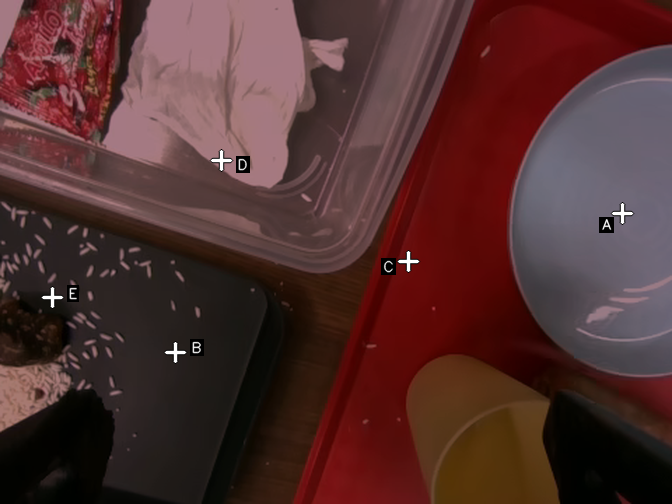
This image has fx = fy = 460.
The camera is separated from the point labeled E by two hundred forty-six millimetres.
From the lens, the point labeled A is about two hundred seventy millimetres away.
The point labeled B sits two hundred fifty-eight millimetres from the camera.
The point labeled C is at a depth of two hundred sixty-three millimetres.
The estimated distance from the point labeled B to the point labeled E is seventy-three millimetres.
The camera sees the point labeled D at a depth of two hundred thirty-two millimetres.
